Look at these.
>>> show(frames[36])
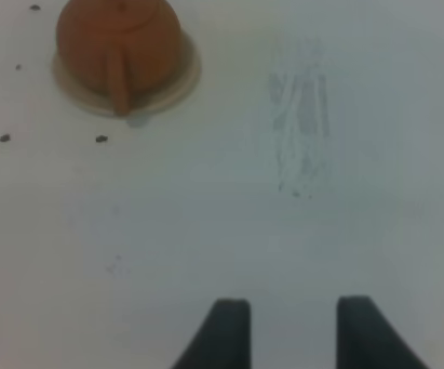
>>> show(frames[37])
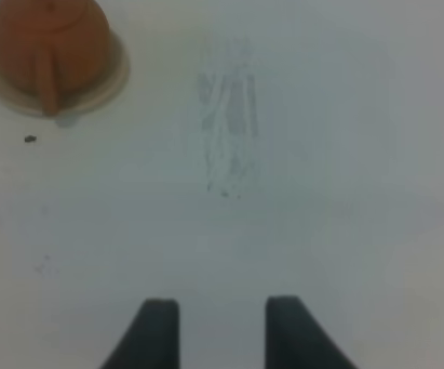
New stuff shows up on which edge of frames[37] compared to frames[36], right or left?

Right

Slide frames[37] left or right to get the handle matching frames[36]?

Right

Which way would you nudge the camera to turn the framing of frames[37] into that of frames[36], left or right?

Left

